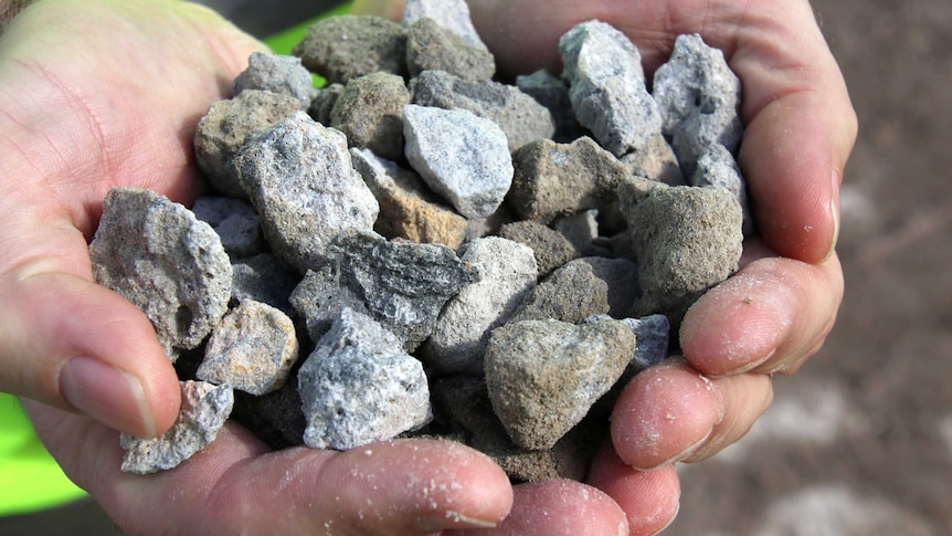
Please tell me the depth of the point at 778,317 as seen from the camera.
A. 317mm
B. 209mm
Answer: B. 209mm
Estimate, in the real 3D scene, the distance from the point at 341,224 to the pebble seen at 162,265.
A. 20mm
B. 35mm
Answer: B. 35mm
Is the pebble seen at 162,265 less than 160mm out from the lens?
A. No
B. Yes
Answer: A. No
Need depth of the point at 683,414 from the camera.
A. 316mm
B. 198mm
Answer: B. 198mm
